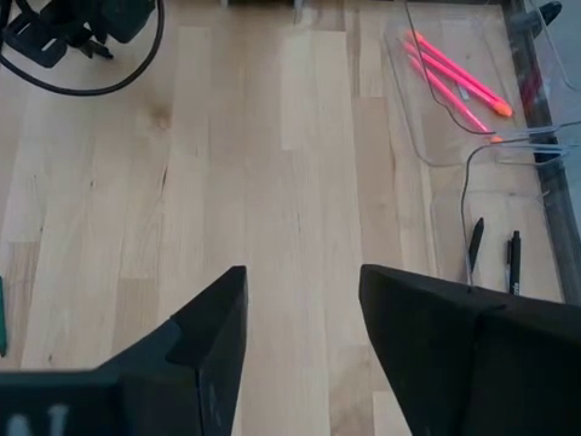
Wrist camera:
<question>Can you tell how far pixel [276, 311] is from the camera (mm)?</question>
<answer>445 mm</answer>
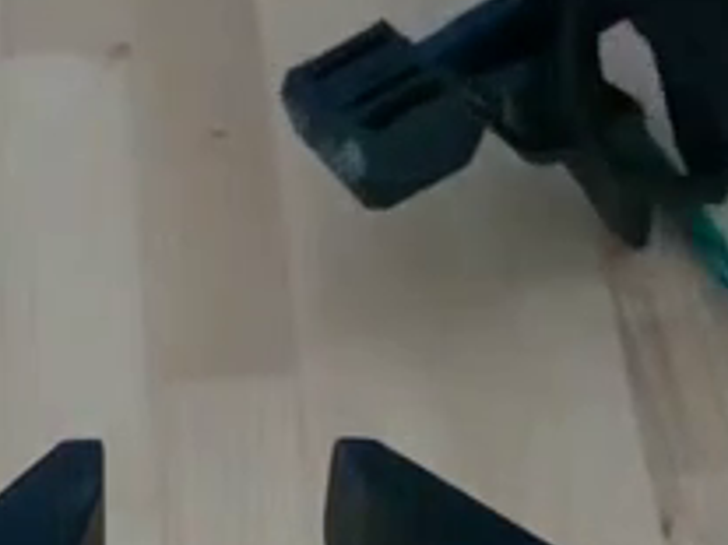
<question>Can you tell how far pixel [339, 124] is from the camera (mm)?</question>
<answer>292 mm</answer>
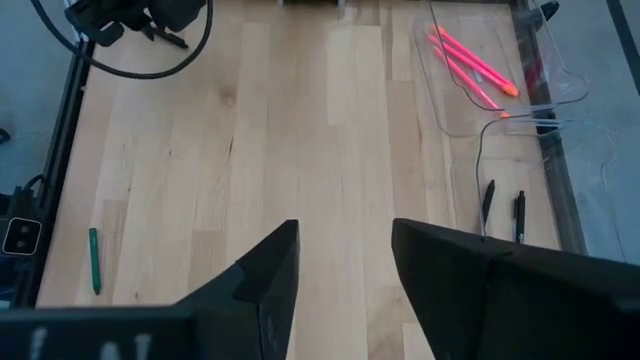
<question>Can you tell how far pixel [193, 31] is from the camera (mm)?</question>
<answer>536 mm</answer>
